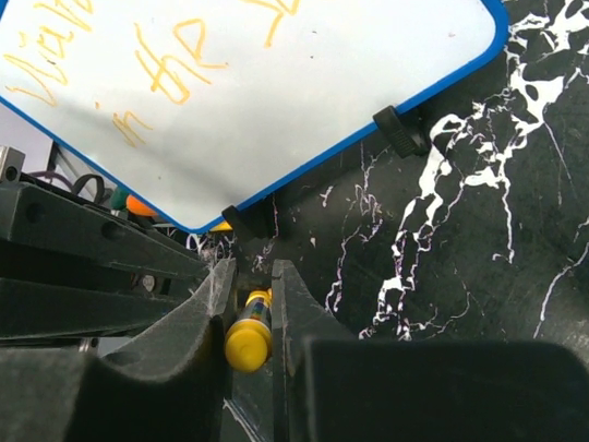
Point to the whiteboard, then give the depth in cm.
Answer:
(308, 110), 28.8 cm

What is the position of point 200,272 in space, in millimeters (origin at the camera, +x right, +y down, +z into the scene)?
(-43, 23, 215)

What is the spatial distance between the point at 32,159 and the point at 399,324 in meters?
0.671

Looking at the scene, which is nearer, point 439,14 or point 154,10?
point 439,14

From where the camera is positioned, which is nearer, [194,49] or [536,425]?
[536,425]

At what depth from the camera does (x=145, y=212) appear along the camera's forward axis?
0.495m

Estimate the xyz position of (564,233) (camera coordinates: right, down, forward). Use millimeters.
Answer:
(132, 6, 233)

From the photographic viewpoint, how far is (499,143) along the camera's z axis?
0.257m

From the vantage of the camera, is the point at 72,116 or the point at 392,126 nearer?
the point at 392,126

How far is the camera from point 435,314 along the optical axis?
0.279 meters

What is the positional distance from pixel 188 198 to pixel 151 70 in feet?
0.386

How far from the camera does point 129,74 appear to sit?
299mm

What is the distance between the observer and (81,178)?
0.642 m

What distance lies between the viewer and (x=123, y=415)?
0.033 m

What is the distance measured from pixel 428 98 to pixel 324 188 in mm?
106

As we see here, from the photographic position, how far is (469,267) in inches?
10.49

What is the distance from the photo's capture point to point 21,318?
168mm

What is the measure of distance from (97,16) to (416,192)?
21.6 centimetres
